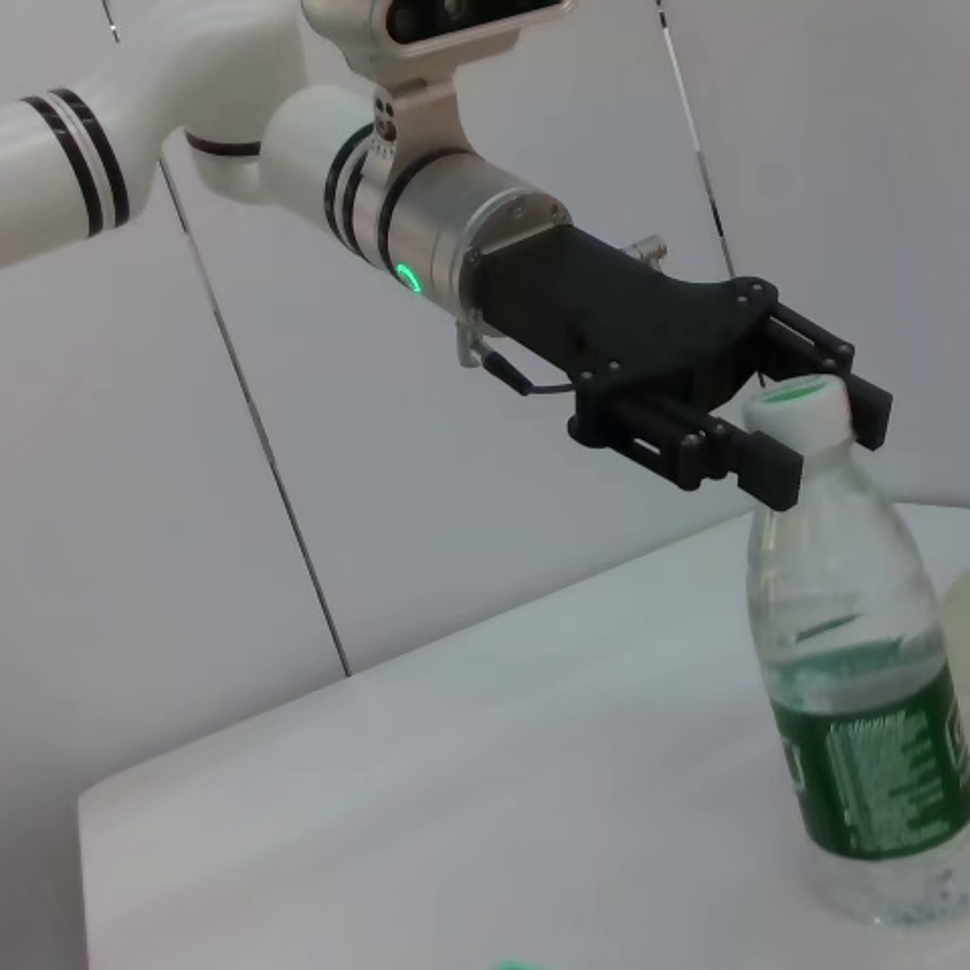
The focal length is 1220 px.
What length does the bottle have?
18.1 cm
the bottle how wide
5.8 cm
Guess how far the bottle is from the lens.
38.5 cm
